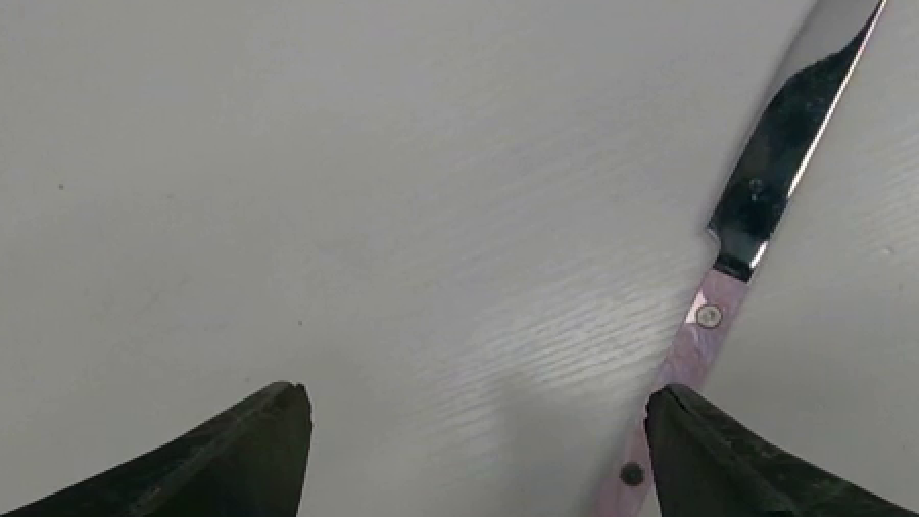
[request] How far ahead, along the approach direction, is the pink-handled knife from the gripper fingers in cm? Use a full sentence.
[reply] Counting only the direction the gripper points, the pink-handled knife is ahead of the jaw tips by 10.0 cm.
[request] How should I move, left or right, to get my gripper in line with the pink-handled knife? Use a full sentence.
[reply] Relative to the gripper, the pink-handled knife is on the right.
